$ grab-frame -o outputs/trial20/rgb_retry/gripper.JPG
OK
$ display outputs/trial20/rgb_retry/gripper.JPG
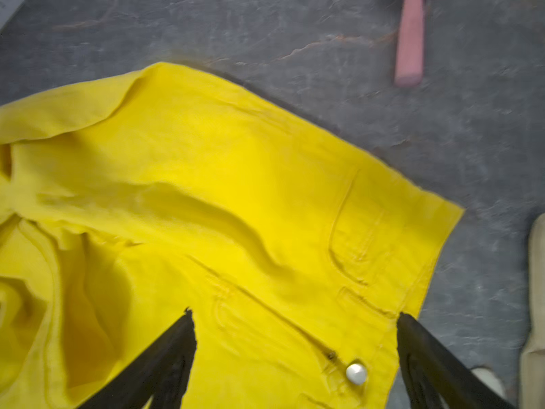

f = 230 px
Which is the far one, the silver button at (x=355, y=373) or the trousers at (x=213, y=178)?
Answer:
trousers
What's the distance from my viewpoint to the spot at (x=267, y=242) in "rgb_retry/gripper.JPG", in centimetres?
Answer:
24.0
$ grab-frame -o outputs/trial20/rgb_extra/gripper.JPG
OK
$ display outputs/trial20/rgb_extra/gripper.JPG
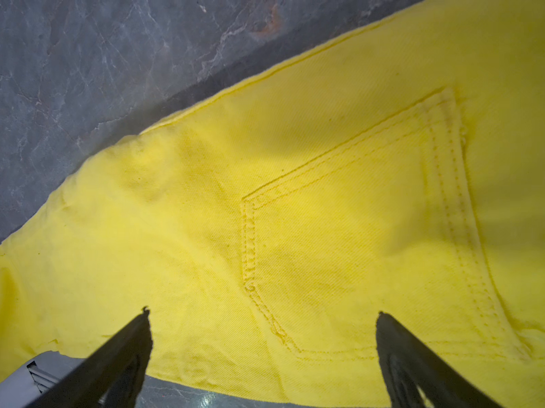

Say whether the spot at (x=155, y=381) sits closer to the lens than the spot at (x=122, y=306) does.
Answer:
No.
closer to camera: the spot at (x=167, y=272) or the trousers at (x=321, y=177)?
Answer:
trousers at (x=321, y=177)
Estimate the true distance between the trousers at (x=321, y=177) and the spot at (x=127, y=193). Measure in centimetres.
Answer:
14.9
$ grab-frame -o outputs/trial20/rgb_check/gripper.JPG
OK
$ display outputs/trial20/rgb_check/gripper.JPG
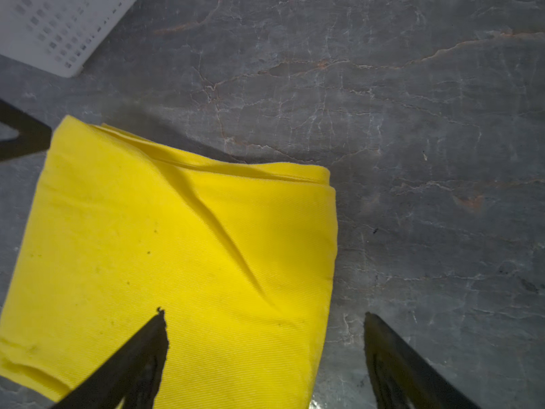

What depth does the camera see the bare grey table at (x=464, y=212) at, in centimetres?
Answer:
19.4
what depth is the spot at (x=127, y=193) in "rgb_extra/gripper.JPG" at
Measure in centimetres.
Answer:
17.5
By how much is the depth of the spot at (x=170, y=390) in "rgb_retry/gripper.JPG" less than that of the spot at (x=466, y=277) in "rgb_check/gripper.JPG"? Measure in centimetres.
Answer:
10.2
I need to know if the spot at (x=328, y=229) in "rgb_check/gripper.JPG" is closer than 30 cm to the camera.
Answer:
Yes.
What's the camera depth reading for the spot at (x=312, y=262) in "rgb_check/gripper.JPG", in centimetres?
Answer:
17.9
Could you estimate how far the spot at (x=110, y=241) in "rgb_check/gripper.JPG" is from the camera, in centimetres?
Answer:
22.4
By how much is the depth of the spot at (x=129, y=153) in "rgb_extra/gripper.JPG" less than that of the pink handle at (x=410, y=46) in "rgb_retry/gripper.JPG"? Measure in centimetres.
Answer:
4.1
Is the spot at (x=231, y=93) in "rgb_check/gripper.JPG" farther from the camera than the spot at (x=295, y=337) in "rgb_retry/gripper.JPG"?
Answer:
Yes.
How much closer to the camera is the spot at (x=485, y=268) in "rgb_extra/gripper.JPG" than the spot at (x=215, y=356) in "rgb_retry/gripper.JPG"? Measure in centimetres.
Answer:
12.6
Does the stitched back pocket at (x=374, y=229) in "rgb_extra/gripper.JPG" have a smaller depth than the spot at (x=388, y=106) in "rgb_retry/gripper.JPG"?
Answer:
Yes.
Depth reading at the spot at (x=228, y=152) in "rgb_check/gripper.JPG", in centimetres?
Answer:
24.8
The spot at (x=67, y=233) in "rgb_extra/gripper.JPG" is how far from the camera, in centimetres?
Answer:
26.0
